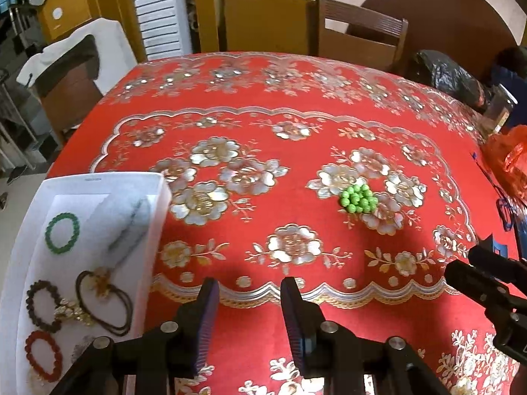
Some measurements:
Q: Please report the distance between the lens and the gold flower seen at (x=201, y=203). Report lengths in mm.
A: 237
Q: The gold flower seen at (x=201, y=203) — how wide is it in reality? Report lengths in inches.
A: 2.4
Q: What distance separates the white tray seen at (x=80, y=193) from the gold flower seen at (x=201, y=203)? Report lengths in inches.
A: 6.8
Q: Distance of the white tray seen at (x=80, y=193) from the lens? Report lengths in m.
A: 0.241
